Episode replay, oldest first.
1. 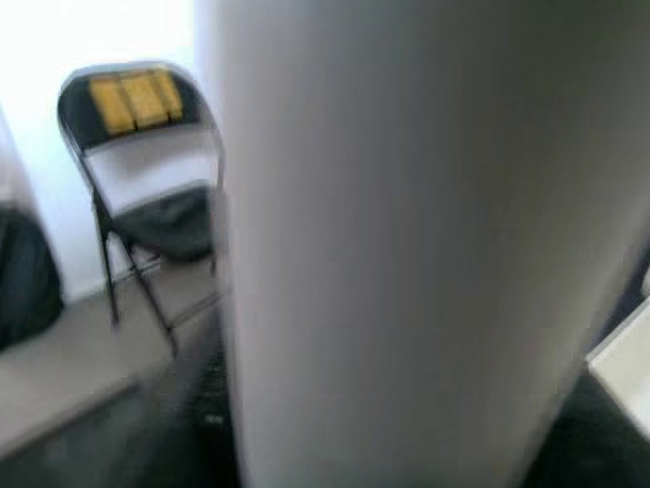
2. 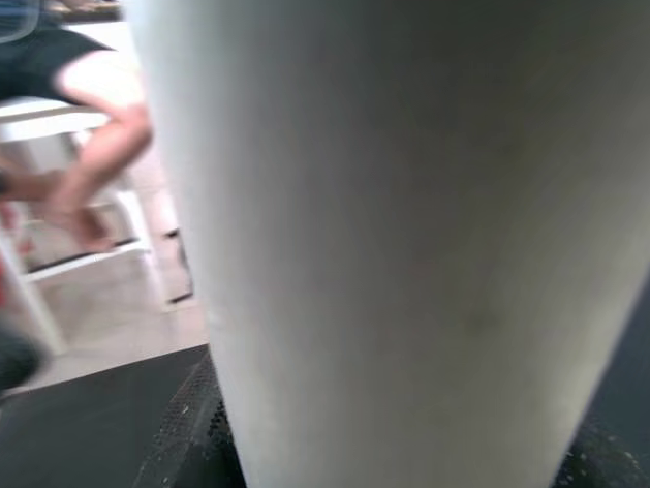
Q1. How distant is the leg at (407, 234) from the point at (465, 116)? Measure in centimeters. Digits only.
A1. 1.3

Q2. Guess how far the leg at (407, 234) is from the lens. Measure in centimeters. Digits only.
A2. 4.5

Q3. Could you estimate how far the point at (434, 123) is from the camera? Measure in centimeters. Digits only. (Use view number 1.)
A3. 4.1

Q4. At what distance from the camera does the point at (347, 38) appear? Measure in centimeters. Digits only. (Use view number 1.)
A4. 3.9

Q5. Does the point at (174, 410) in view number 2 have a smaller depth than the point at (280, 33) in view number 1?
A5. no

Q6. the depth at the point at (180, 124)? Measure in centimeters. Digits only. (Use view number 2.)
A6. 4.6

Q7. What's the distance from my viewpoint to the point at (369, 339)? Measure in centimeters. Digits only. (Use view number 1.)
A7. 5.4

